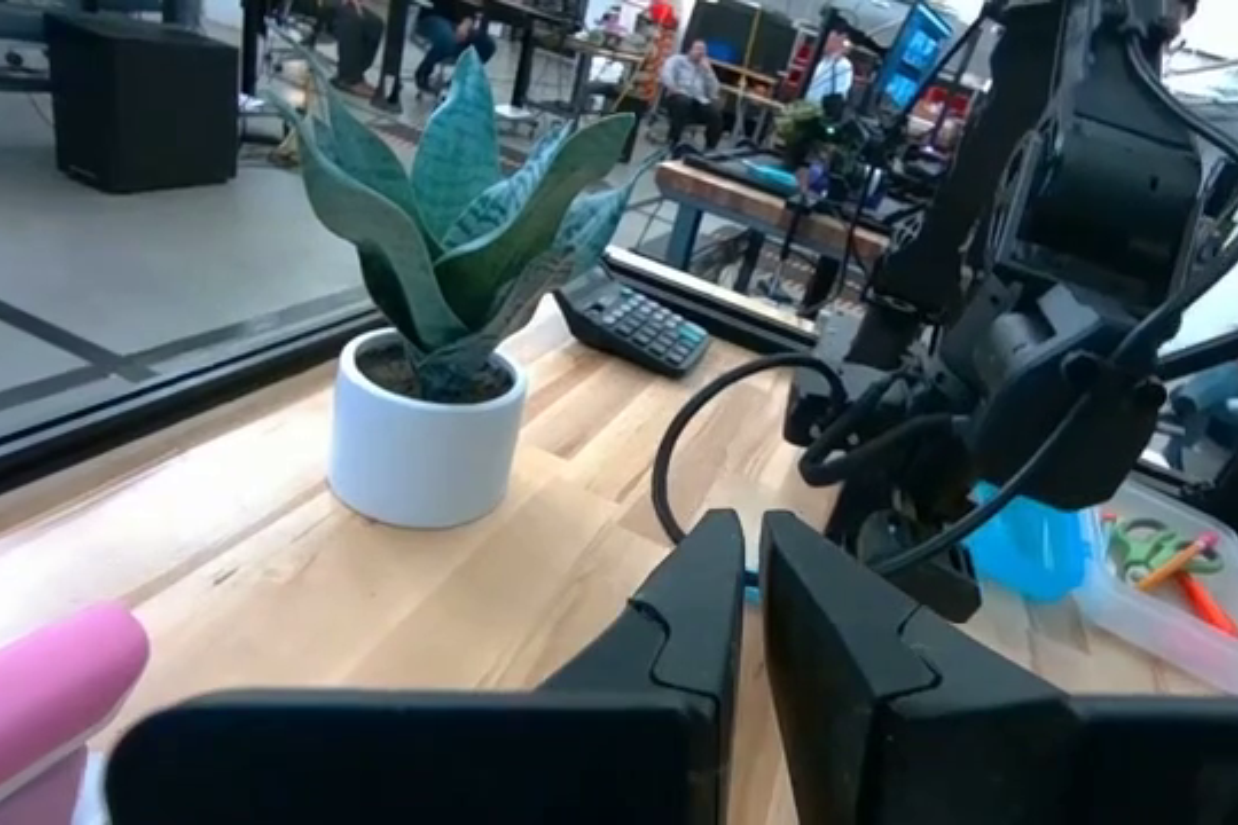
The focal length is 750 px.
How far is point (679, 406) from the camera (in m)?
0.623
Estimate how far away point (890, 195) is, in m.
1.813
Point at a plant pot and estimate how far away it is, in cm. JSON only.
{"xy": [422, 454], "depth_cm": 37.4}
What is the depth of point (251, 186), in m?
3.217
